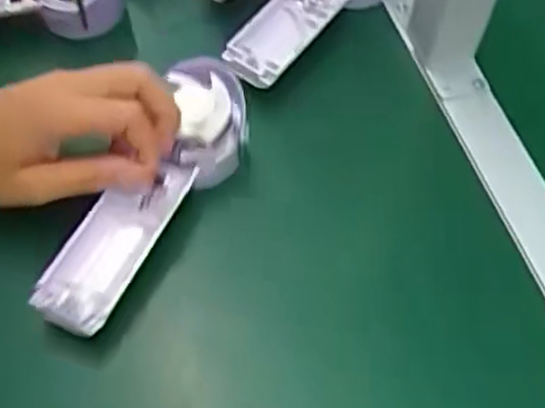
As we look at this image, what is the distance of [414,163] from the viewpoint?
0.50m

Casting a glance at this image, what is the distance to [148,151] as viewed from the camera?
408mm

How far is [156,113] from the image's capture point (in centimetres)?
40.5

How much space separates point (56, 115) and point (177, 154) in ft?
0.24

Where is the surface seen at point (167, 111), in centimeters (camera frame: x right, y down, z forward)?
(-5.9, -5.2, 41.5)

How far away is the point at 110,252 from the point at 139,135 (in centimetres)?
6.9

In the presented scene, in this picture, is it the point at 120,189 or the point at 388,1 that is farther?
the point at 388,1

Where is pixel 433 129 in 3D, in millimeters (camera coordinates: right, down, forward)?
(109, -50, 497)

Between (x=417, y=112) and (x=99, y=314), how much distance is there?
0.814 ft

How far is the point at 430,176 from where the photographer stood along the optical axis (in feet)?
1.65

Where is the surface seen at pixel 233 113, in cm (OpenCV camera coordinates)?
(-2.4, -5.5, 44.4)

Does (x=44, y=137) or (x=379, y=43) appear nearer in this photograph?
(x=44, y=137)

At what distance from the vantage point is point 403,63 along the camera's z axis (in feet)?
1.66

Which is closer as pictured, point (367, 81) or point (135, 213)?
point (135, 213)

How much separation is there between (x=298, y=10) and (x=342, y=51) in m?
0.04

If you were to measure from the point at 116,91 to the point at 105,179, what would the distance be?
0.165 feet

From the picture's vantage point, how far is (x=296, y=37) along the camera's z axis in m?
0.50

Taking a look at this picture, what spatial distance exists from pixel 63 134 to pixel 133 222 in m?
0.06

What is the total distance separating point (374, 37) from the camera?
1.705ft

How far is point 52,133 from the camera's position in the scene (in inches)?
16.28

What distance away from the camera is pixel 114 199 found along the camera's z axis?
1.387 ft

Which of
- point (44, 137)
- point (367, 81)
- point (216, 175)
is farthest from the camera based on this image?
point (367, 81)

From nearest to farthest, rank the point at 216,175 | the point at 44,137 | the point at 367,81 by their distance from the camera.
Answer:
the point at 44,137 → the point at 216,175 → the point at 367,81
